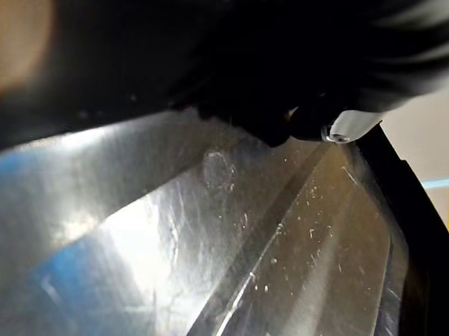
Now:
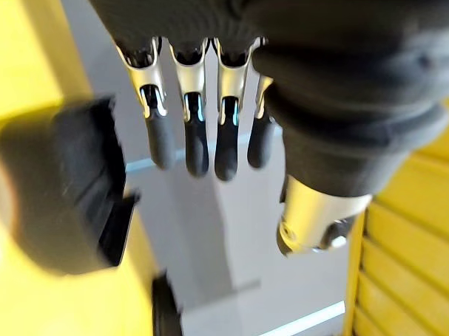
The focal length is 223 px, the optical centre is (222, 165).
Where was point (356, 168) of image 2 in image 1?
on the gripper
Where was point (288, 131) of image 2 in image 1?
on the gripper
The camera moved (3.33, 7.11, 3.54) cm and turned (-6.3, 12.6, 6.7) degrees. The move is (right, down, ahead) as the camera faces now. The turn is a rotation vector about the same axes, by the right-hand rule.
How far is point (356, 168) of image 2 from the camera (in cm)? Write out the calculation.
In image 1: it moves with the camera, so can't triangulate
Depth ≈ 6.8 cm
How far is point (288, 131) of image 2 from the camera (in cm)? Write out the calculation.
In image 1: it moves with the camera, so can't triangulate
Depth ≈ 7.1 cm
